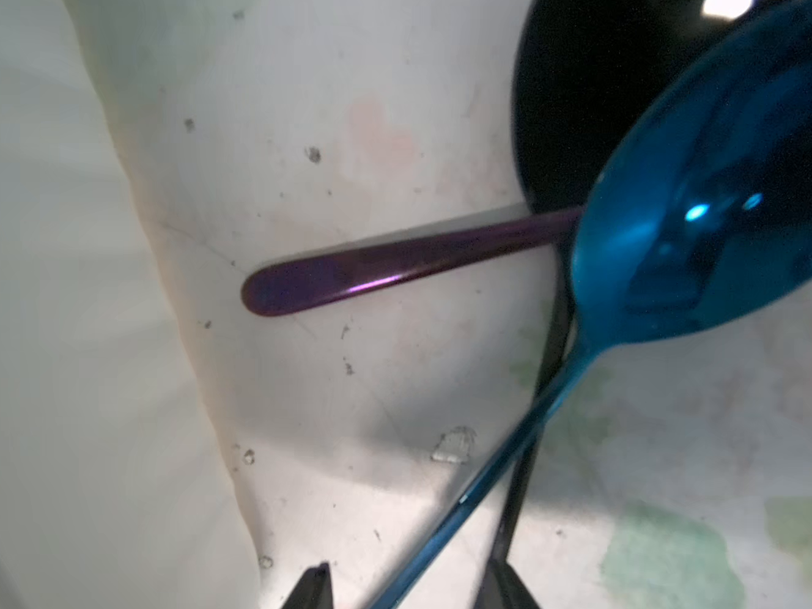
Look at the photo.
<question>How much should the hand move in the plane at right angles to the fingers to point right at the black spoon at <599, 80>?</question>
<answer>1.5 inches to the right; 3.7 inches up</answer>
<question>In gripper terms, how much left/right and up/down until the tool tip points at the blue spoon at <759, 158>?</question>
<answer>2.1 inches to the right; 3.3 inches up</answer>
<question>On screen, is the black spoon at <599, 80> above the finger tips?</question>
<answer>Yes</answer>
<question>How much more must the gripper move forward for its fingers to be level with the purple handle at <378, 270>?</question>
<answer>Roughly 1.2 inches</answer>
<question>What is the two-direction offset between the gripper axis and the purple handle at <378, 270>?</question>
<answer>0.2 inches to the left; 2.3 inches up</answer>
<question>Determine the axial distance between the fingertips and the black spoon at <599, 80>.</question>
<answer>Roughly 1.1 inches</answer>
